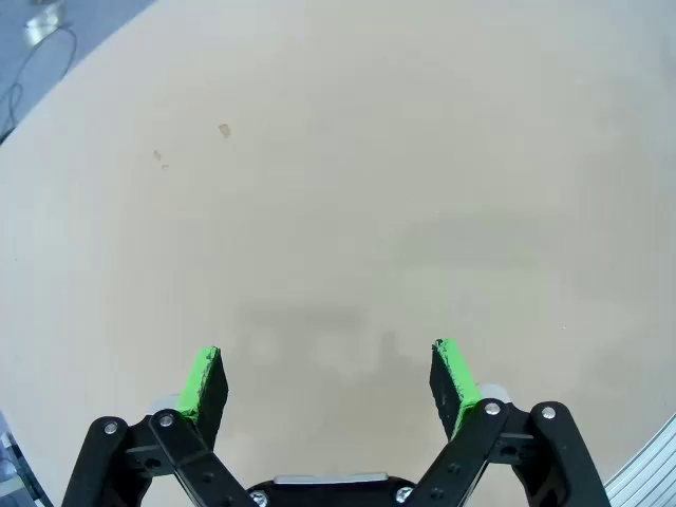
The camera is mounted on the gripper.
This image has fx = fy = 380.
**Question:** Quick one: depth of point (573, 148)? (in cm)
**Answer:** about 24.1 cm

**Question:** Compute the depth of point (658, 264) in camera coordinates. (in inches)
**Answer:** about 8.9 in

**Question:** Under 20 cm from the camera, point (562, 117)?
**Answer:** nope

